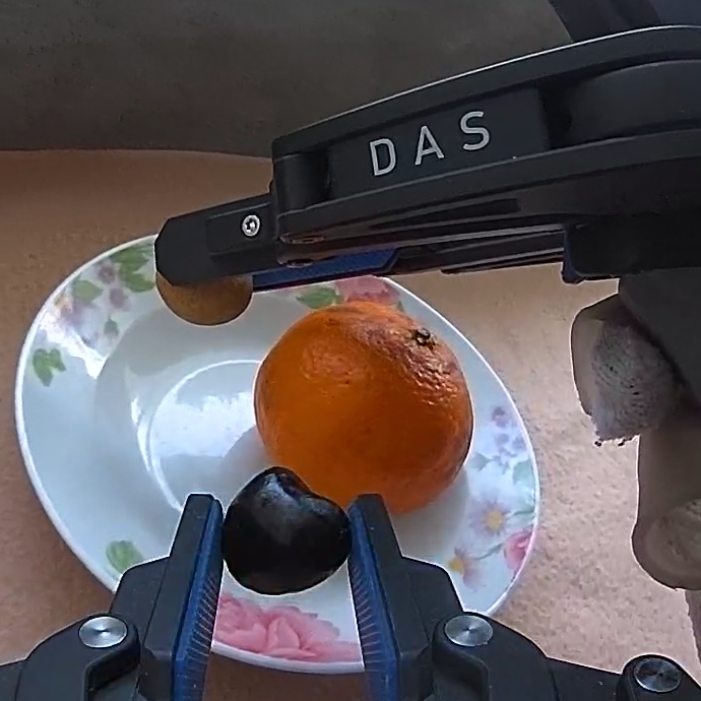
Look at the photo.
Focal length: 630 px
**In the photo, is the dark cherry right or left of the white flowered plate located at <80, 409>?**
Right.

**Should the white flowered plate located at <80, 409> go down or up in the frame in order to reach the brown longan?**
Up.

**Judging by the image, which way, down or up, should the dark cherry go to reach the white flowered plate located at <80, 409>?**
Up.

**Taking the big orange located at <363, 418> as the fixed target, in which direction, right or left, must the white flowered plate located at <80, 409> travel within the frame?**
Right.

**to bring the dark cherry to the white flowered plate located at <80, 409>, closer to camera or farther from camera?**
Farther.

